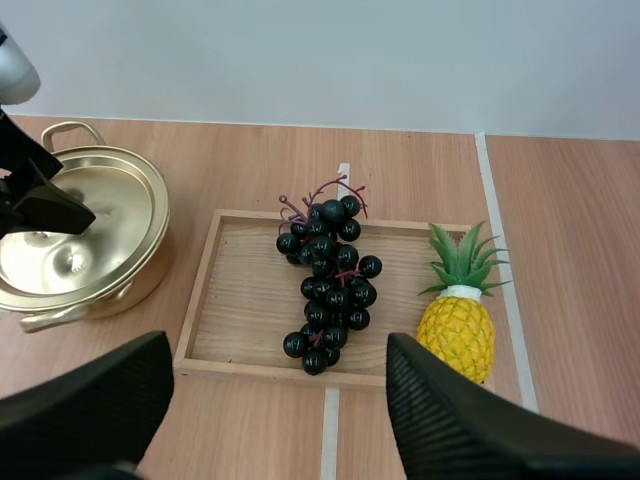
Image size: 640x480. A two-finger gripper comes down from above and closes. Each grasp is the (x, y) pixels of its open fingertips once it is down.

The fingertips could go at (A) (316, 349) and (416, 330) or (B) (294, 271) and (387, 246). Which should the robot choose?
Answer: B

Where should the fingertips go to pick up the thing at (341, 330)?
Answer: [[301, 273], [388, 254]]

